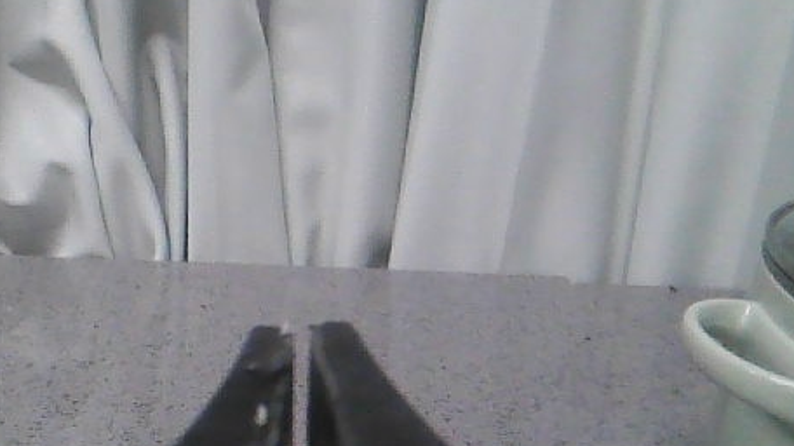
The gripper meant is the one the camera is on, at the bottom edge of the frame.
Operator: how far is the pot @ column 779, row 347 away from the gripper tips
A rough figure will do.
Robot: That's about 24 centimeters.
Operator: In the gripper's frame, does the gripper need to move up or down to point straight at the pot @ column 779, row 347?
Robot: It's down in the gripper's frame.
